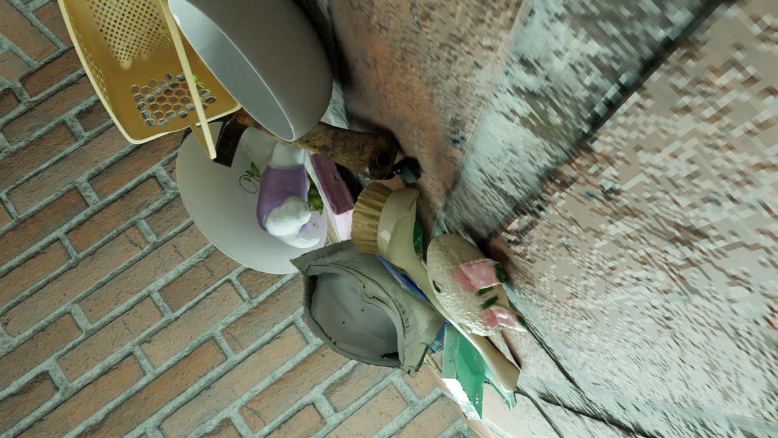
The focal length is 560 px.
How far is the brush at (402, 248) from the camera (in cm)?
50.5
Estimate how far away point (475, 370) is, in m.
0.64
